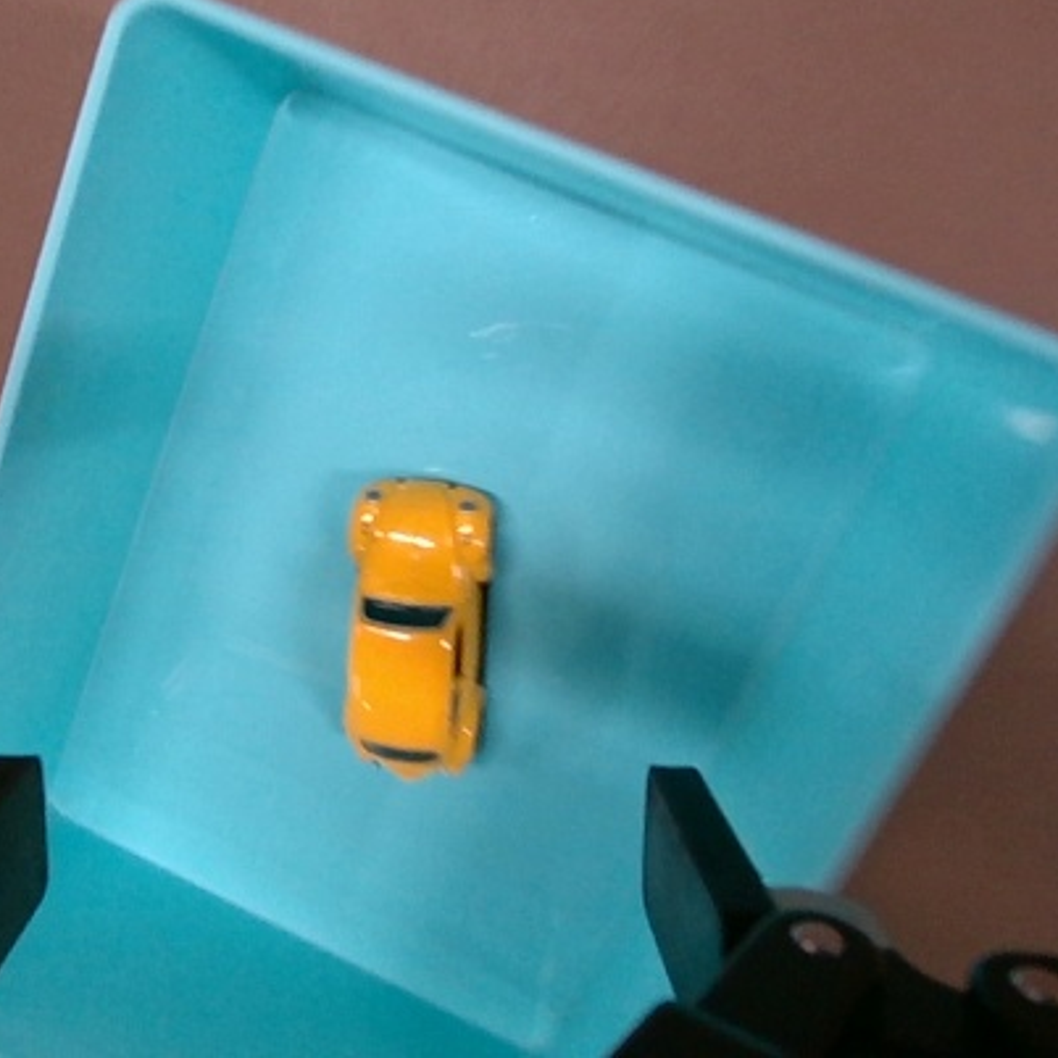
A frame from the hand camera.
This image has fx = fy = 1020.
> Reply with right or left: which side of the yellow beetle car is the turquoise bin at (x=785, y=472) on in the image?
right
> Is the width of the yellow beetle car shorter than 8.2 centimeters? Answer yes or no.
yes
